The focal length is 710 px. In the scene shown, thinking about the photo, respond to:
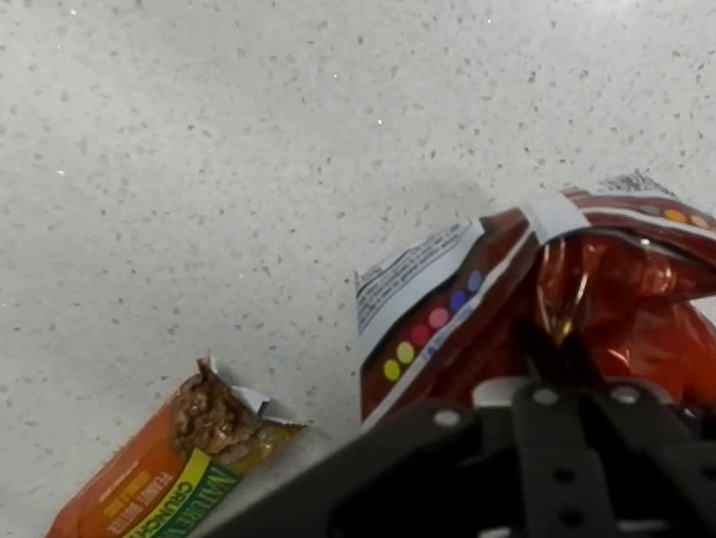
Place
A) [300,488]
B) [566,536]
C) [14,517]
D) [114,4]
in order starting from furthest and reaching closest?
[14,517]
[114,4]
[300,488]
[566,536]

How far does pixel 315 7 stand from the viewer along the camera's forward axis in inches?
10.09

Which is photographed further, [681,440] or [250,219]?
[250,219]

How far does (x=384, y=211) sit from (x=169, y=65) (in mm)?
93

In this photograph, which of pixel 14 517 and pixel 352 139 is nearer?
pixel 352 139

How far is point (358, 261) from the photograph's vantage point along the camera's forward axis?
285 millimetres

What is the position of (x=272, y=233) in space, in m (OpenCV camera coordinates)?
(-0.033, -0.014, 0.280)

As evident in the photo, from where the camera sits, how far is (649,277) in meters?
0.15

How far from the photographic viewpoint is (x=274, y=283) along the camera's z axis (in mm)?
286

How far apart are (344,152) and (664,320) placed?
0.15 m

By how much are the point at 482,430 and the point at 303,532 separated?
0.04 meters

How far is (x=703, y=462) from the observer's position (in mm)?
94

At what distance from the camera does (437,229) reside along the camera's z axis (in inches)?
11.12

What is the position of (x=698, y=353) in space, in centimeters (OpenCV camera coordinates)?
(7.5, 1.9, 15.0)

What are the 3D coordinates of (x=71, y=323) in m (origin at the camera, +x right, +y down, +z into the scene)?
(-0.111, 0.021, 0.287)

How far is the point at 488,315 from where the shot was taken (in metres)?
0.15

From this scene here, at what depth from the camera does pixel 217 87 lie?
26.3cm

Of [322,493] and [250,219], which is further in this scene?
[250,219]

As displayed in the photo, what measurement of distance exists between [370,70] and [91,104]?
0.10 m

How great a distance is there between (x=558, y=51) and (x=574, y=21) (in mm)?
12

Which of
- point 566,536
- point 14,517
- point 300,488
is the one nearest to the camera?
point 566,536

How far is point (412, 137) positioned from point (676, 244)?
0.14m

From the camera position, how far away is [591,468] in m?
0.09
